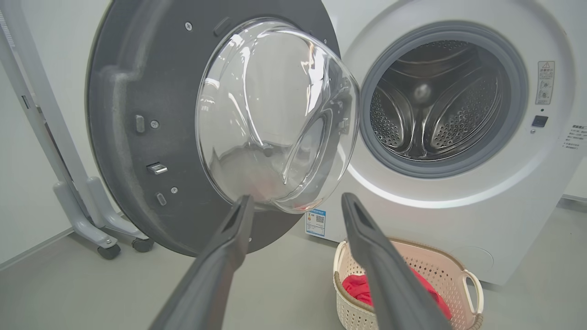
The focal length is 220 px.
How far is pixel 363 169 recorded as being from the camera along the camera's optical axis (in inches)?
24.63

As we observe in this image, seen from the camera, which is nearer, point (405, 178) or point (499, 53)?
point (499, 53)

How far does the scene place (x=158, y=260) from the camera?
0.571 m

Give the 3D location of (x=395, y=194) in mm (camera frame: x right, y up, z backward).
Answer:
(281, -53, -612)

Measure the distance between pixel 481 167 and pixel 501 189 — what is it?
0.066 m

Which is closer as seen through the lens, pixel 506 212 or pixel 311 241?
pixel 506 212

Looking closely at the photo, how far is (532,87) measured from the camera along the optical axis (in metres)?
0.414

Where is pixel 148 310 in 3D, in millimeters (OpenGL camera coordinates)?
(-318, -294, -466)

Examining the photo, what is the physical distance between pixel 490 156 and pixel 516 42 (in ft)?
0.773

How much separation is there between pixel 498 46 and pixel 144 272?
2.993ft

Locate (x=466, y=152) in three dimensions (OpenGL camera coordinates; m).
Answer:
(0.407, 0.055, -0.514)

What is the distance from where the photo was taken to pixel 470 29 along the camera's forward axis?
0.416 m

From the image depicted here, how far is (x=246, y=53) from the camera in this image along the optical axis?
0.240 meters

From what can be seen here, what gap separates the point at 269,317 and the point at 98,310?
1.191 ft

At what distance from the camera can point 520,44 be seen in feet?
1.276

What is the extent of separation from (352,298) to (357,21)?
617 mm

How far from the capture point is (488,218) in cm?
53.0

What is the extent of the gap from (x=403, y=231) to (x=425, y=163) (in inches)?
8.34

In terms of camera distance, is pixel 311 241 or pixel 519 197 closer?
pixel 519 197

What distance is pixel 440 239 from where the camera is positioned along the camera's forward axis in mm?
604

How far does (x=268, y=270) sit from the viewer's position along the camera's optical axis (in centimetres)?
60.6
